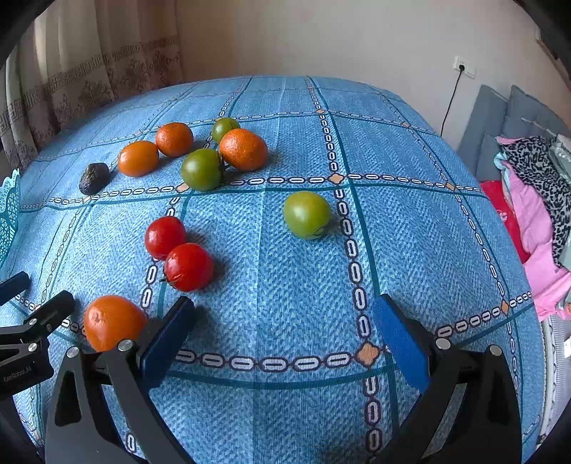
1. Work out whether the spot at (333, 168) or the spot at (180, 91) is the more distant one. Answer in a sentence.
Of the spot at (333, 168) and the spot at (180, 91), the one farther from the camera is the spot at (180, 91).
2. Which is closer to the camera if you compare the spot at (135, 211) and the spot at (202, 386)? Answer in a sentence.
From the camera's viewpoint, the closer of the spot at (135, 211) and the spot at (202, 386) is the spot at (202, 386).
3. Give me the depth of the spot at (387, 277). A rough figure will do. Answer in a sentence.
The distance between the lens and the spot at (387, 277) is 12 cm.
4. the depth at the spot at (242, 65)? A rough figure will do. Answer in a sentence.
The estimated depth of the spot at (242, 65) from the camera is 83 cm.
5. Are the camera and the spot at (317, 212) less than 6.7 cm apart? Return a boolean.
False
6. I need the actual distance from the spot at (333, 168) to the spot at (242, 65), not the on-screen one. A rough figure will do. Answer in a sentence.
The spot at (333, 168) and the spot at (242, 65) sit about 104 cm from each other.
7. Please give distance of the spot at (387, 277) from the spot at (202, 386). A rough figure will do. Answer in a sentence.
The spot at (202, 386) lies at a distance from the spot at (387, 277) of about 12 cm.
